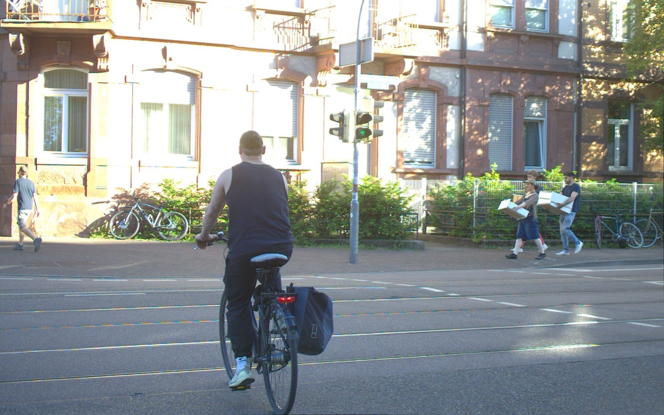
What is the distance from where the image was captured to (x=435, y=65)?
99.6ft

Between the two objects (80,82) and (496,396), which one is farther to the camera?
(80,82)

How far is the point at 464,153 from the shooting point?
102 feet

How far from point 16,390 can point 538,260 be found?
56.1 ft

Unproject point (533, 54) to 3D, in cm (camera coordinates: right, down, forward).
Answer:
(545, -397, 3172)

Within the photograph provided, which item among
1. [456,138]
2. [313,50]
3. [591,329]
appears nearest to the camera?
[591,329]

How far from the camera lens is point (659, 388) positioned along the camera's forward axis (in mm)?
8775

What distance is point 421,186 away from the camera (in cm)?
2604

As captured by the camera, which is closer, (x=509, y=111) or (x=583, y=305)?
(x=583, y=305)

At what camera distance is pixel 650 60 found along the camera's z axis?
105ft

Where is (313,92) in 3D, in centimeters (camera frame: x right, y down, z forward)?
(-40, -267, 2882)

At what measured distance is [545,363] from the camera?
385 inches

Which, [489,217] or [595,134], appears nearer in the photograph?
[489,217]

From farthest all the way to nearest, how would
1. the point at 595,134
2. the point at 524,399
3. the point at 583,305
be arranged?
1. the point at 595,134
2. the point at 583,305
3. the point at 524,399

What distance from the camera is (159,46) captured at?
26707mm

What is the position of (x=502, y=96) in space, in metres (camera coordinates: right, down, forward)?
(4.60, -2.83, 31.55)

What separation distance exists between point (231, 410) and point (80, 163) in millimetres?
19443

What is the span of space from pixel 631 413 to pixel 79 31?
19990 millimetres

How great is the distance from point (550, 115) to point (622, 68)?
284 cm

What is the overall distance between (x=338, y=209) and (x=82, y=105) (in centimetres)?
636

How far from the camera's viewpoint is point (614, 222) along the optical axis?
90.4 ft

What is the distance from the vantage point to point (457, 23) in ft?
101

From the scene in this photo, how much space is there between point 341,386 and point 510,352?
262 cm
